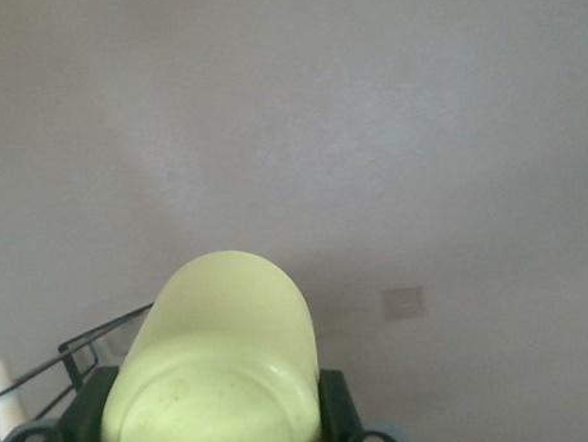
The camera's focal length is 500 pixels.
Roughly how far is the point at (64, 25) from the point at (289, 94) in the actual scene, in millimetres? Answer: 196 mm
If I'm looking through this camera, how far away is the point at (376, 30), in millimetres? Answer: 376 mm
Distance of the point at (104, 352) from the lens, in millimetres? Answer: 394 mm
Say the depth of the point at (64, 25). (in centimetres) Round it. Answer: 39 cm
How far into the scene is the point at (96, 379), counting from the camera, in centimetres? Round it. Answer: 14 cm
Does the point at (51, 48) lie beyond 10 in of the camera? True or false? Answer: true
